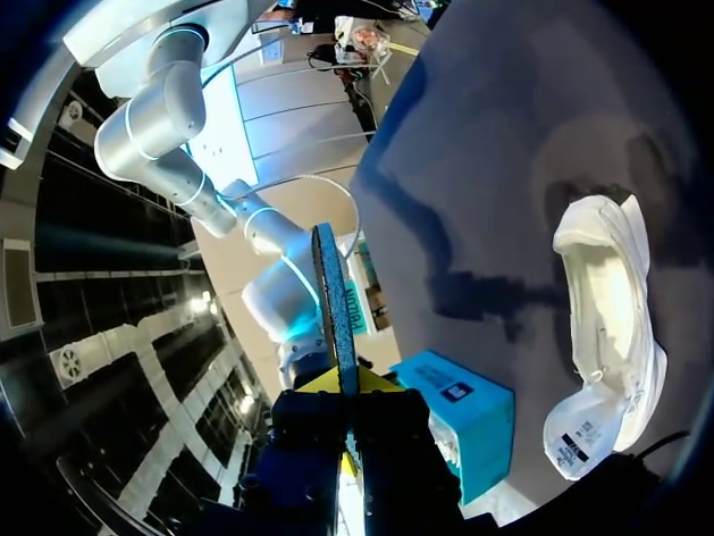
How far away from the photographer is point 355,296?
1719 millimetres

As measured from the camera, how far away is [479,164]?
30.3 cm

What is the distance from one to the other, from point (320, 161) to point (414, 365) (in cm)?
197.1

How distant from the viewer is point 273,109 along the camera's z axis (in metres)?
1.91

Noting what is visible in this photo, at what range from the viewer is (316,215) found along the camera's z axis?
6.750 ft

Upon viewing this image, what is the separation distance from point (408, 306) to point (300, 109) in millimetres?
2240

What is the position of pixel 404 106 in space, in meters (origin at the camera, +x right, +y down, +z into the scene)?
(0.101, -0.338, 0.412)

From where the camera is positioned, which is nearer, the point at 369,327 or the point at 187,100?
the point at 187,100

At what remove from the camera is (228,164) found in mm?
1525

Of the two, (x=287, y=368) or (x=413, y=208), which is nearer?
(x=287, y=368)

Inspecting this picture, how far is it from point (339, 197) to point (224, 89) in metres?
1.39

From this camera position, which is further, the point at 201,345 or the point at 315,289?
the point at 201,345

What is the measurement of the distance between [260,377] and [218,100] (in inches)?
102.03

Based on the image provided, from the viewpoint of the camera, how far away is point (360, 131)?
85.62 inches

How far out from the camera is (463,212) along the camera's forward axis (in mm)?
378

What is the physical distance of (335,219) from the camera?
2.11 m

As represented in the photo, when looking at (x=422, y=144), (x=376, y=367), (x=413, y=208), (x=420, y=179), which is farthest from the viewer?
(x=376, y=367)

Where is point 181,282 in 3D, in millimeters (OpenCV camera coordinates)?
(-5515, 405, 6064)

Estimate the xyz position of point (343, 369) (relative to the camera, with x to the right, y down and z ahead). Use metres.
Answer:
(-0.005, 0.039, 0.086)

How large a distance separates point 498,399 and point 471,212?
341mm

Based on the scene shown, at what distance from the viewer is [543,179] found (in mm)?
208

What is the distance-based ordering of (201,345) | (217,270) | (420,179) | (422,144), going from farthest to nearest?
(201,345) → (217,270) → (420,179) → (422,144)

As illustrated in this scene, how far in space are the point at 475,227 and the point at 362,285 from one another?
1.39 m
